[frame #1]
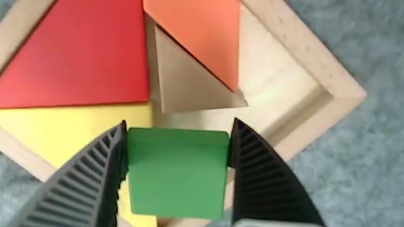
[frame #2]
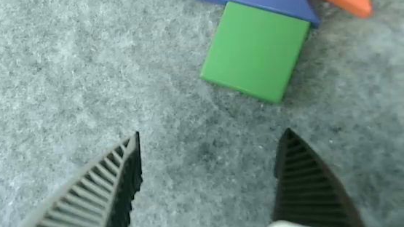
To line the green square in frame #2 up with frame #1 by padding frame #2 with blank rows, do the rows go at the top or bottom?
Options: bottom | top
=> top
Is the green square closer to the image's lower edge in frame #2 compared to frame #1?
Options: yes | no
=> no
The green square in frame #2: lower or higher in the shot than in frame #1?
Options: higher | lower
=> higher
